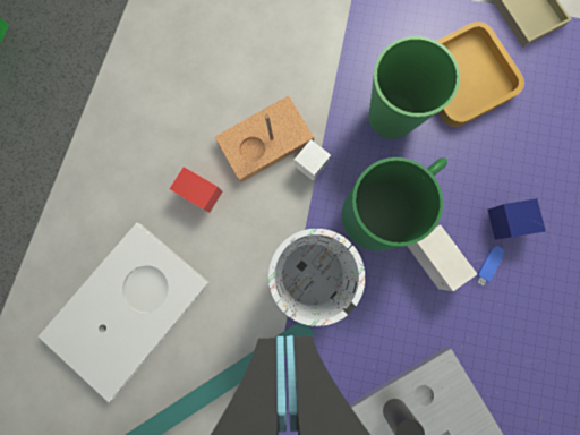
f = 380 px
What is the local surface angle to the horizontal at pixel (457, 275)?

About 0°

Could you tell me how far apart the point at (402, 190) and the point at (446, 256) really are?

About 91 millimetres

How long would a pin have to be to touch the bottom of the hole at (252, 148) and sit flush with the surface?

About 7 millimetres

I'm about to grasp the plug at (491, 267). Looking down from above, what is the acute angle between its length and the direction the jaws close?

About 57°

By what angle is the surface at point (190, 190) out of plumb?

About 90°

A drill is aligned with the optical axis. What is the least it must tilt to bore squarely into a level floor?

About 8°

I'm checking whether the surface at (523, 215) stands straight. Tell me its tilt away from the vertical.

About 90°

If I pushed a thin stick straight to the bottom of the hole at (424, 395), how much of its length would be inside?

About 8 millimetres

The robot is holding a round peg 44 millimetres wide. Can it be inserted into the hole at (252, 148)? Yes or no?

No

